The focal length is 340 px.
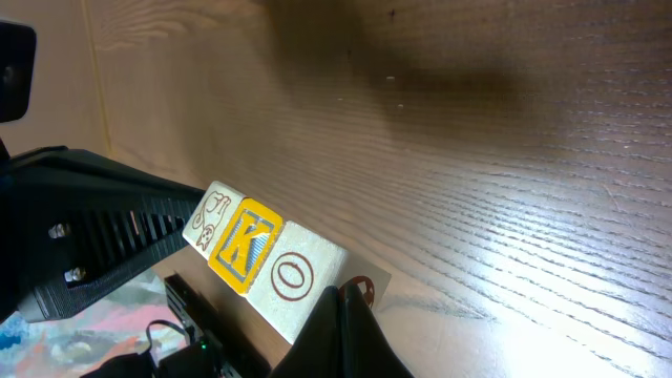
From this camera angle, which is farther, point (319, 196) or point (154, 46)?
point (154, 46)

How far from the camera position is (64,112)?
77.4 cm

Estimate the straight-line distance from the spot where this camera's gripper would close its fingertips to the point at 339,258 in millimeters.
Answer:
16

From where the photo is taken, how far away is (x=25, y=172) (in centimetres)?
14.2

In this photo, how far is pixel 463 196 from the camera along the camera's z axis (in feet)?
0.604

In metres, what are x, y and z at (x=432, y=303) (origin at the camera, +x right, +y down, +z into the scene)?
(0.062, 0.073, 0.214)

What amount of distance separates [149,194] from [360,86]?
141 mm

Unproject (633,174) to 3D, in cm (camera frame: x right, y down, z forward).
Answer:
(11.6, -0.5, 13.0)

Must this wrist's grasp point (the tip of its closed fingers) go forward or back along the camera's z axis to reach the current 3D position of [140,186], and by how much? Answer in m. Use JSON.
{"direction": "forward", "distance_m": 0.066}

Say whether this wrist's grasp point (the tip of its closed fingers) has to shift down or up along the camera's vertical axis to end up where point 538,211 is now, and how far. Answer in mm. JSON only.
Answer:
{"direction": "up", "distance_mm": 24}

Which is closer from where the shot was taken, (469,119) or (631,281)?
(631,281)

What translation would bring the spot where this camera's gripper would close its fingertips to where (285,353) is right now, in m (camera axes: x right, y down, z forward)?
(-0.052, 0.147, 0.277)

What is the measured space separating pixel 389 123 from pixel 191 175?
0.363 meters

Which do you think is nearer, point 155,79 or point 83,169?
point 83,169

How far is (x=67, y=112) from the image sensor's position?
776 mm

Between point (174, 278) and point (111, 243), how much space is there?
0.517 meters

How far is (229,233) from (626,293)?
0.536ft

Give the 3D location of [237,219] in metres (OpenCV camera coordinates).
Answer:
(-0.038, 0.013, 0.135)

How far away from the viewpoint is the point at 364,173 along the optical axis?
9.24 inches

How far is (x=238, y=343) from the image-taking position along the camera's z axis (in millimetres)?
455

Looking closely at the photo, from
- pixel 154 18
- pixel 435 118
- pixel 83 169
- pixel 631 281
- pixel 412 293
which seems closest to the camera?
pixel 631 281

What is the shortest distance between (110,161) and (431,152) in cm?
17.1

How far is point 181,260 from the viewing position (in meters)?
0.588

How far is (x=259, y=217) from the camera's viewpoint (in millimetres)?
127

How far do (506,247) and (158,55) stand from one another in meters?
0.523

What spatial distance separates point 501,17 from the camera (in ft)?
0.503

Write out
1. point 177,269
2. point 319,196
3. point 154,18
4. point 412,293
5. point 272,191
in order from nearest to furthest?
point 412,293, point 319,196, point 272,191, point 154,18, point 177,269
